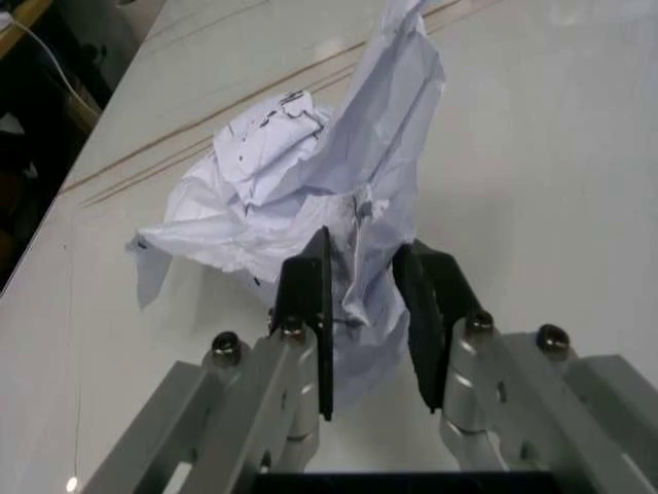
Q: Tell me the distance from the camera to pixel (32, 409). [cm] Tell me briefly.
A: 17.3 cm or so.
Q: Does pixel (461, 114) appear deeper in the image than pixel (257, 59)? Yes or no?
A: No.
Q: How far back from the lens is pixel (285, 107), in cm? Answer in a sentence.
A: The depth is 17.8 cm.
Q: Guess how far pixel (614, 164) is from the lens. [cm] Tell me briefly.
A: Maybe 13.5 cm.
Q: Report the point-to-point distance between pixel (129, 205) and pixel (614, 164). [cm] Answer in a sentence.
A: My estimate is 28.0 cm.
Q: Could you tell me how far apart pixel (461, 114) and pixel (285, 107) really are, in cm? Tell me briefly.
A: ~9.4 cm
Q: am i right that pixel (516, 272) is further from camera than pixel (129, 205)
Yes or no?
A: No.
